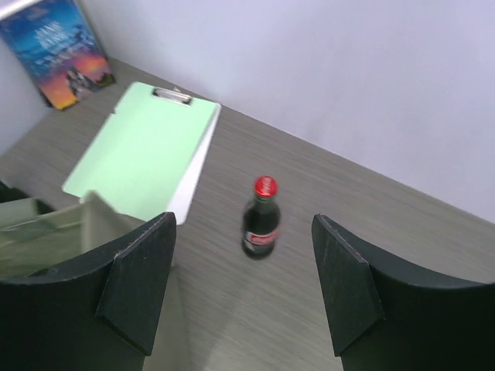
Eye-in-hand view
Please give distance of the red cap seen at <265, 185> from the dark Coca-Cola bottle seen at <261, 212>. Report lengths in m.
0.05 m
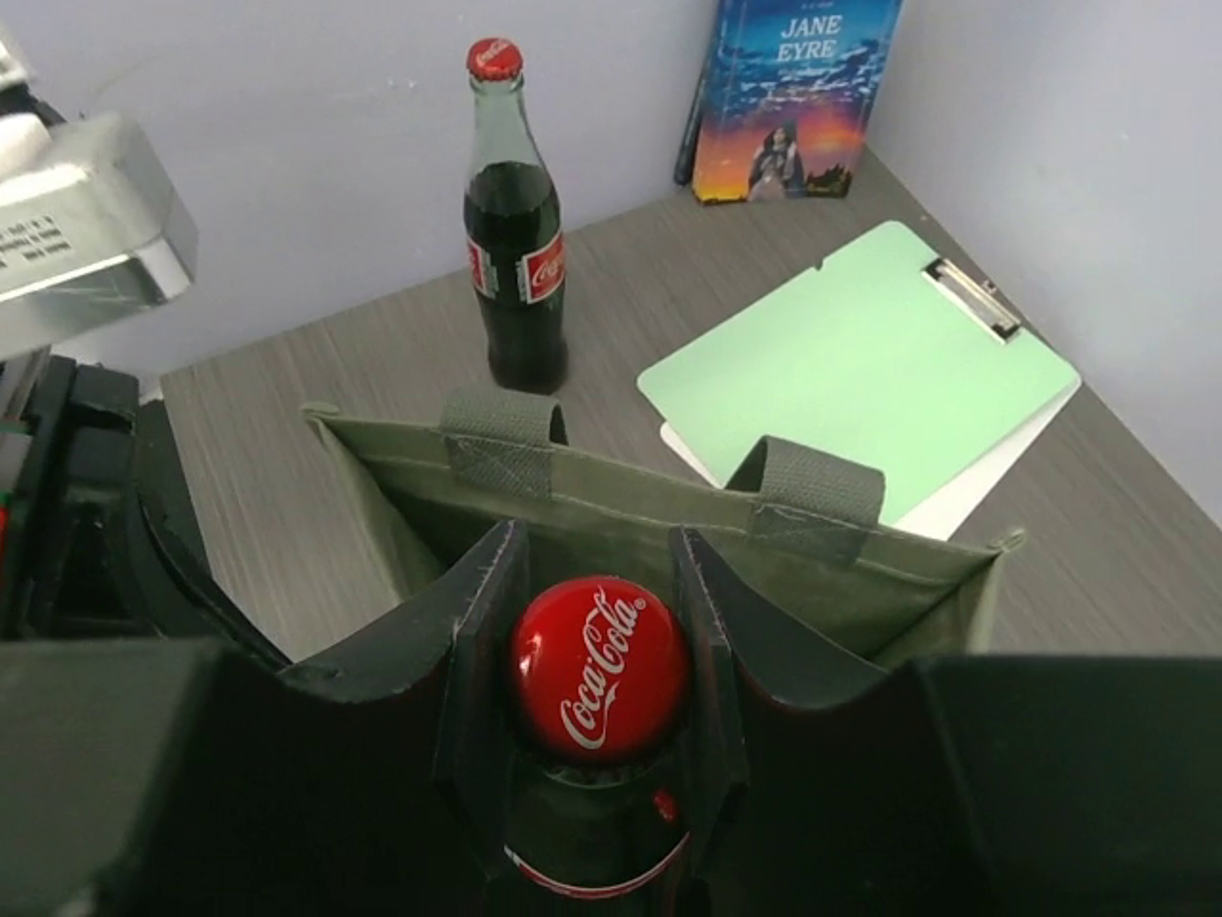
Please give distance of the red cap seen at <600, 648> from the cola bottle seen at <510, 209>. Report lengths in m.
0.38 m
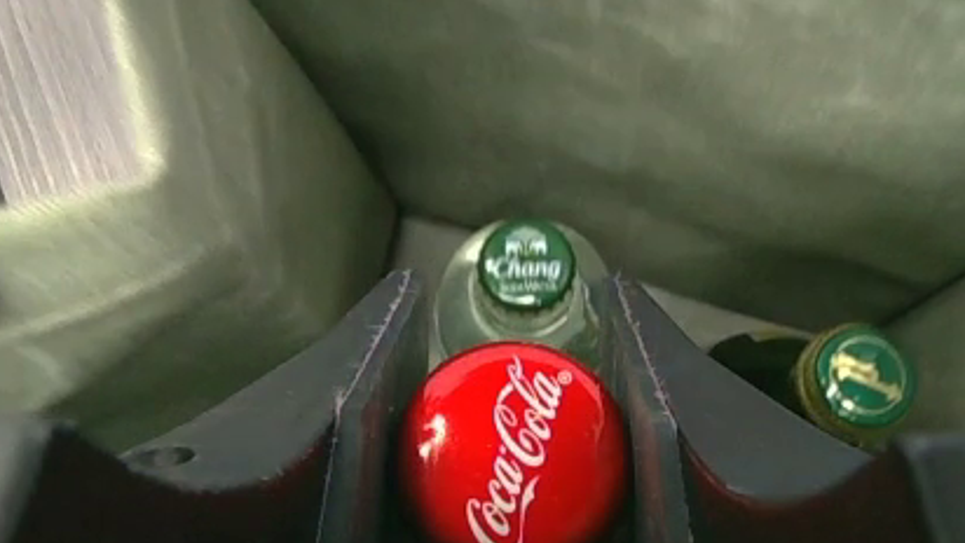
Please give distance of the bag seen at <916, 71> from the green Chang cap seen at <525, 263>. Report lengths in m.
0.11 m
